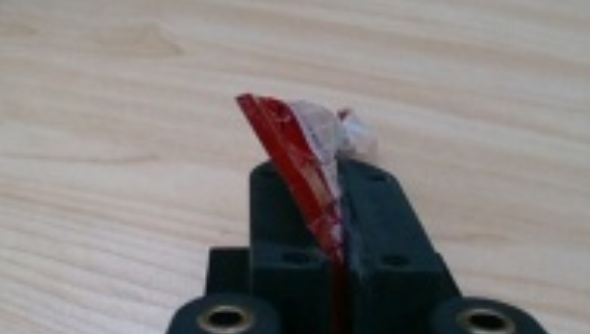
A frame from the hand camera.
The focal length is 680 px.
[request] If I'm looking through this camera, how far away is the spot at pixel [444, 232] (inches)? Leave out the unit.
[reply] 8.1
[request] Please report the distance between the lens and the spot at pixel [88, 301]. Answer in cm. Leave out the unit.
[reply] 18.5
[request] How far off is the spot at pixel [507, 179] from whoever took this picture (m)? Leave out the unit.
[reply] 0.223
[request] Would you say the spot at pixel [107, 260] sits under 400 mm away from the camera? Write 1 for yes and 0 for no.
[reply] 1
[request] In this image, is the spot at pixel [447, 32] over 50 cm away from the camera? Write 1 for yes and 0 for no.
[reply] 0
